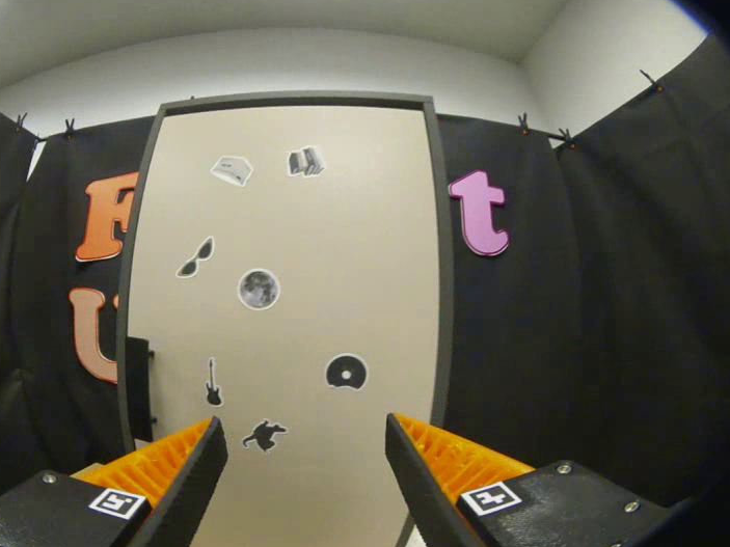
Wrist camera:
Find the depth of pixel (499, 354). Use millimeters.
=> 1003
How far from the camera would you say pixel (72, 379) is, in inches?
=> 23.2
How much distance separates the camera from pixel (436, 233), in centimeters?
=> 39.6
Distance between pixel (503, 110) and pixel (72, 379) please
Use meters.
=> 2.514
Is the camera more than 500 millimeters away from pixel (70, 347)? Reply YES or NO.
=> YES
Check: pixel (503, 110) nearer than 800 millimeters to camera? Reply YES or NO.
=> NO
